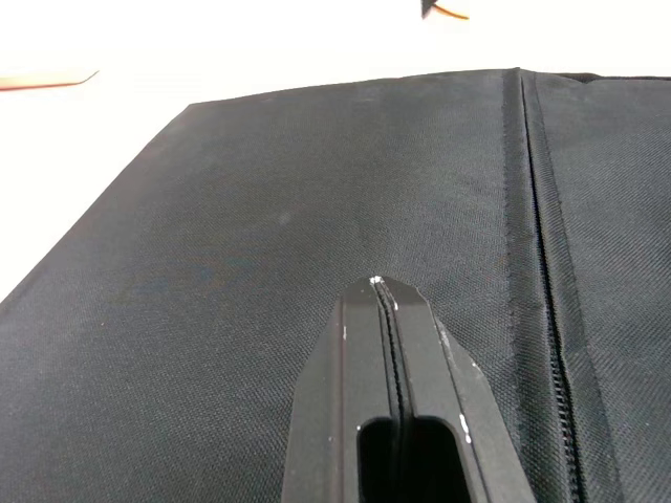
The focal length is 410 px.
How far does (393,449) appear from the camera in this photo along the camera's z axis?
60 millimetres

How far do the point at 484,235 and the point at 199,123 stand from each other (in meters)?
0.224

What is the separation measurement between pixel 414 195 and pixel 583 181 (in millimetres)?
62

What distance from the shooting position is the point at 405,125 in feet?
0.711

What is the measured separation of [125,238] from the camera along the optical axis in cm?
19.9

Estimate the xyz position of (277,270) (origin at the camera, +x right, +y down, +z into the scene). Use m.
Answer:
(-0.022, 0.007, 0.154)

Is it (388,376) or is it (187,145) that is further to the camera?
(187,145)

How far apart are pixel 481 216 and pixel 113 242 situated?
168mm

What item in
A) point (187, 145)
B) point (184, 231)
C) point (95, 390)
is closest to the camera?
point (95, 390)

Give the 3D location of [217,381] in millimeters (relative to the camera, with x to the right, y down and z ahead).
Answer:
(-35, 39, 123)

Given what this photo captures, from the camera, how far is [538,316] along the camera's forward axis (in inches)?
4.31

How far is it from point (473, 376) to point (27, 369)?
0.521 ft

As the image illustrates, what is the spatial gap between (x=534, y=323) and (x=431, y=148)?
108mm

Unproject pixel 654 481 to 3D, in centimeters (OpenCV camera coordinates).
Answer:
(6.3, 4.6, 8.1)

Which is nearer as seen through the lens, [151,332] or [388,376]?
[388,376]

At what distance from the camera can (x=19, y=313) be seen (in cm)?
17.5

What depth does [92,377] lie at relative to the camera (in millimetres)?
137

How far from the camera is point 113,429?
4.74 inches

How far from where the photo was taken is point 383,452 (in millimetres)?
60

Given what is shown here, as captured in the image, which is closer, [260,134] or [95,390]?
[95,390]

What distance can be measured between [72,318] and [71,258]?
0.164 feet

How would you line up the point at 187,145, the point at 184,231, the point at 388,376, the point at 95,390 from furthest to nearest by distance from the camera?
the point at 187,145
the point at 184,231
the point at 95,390
the point at 388,376

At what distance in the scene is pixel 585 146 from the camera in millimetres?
198
